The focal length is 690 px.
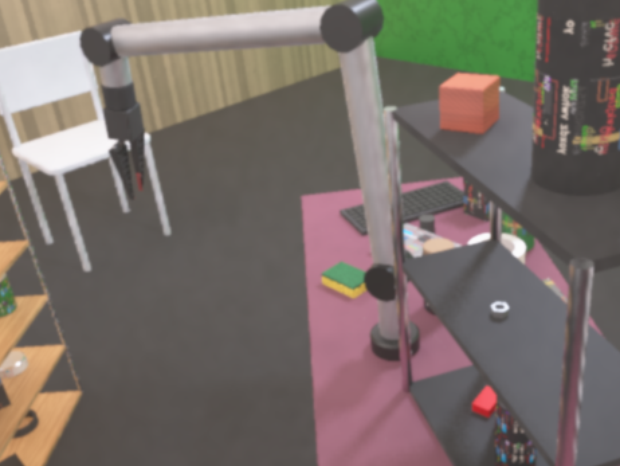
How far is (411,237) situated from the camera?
1.477 metres

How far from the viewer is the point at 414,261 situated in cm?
98.1

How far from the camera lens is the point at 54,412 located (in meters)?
2.117

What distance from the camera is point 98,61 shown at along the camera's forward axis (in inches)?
45.81

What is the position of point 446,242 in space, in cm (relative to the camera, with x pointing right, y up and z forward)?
(24.4, -1.7, 122.3)

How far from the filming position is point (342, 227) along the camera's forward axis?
5.280 feet

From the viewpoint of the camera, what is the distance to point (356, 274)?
1371 mm

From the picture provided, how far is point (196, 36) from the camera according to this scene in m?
1.059

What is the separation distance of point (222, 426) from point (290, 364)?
0.310 metres

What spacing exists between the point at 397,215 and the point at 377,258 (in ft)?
0.536

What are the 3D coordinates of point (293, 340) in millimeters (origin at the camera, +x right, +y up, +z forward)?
(-55, -358, 2306)

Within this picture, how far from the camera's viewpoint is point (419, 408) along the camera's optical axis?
105.6 centimetres

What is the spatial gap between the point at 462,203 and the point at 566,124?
1049mm

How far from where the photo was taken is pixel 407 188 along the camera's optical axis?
1756mm

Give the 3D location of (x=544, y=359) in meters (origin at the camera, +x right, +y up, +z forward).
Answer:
(0.264, -0.142, 0.762)
